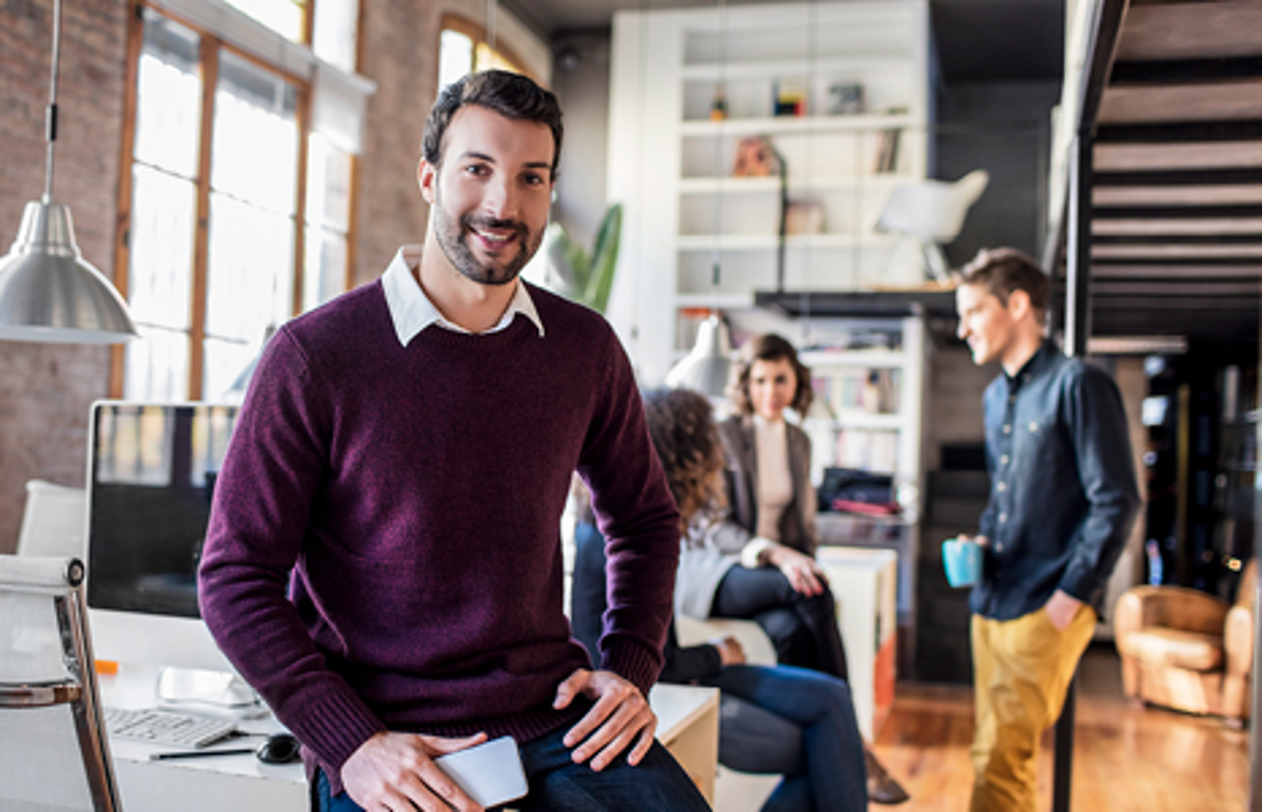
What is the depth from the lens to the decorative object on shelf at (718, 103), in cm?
833.6
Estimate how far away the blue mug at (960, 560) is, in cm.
298.2
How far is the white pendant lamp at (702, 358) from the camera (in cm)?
508.2
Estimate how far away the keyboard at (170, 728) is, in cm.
183.8
